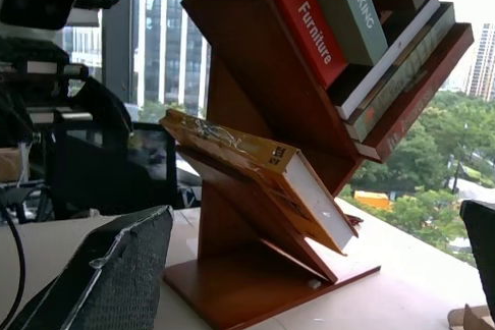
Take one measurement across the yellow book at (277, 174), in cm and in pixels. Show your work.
Physical span ~ 19.7 cm
Endpoints: (200, 118), (356, 232)
Apparent span = sqrt((356 - 200)**2 + (232 - 118)**2) = 193 px
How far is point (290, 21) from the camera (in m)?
0.337
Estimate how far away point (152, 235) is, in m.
0.089
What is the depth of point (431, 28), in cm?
39.0
